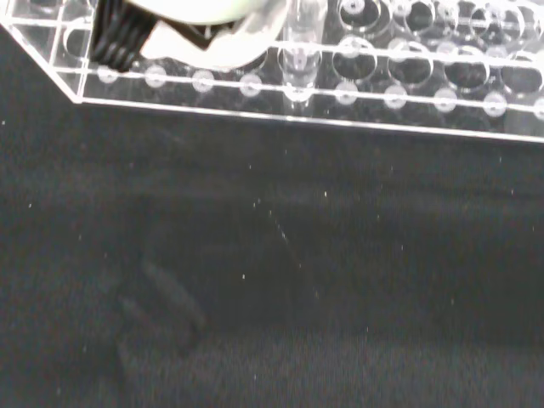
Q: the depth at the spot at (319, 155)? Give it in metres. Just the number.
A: 0.257
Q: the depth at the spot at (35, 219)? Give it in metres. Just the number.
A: 0.251
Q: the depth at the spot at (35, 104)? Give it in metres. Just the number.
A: 0.265
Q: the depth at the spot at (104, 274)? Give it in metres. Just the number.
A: 0.244
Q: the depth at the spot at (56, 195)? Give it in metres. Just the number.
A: 0.254
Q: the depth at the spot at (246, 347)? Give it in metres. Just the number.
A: 0.235
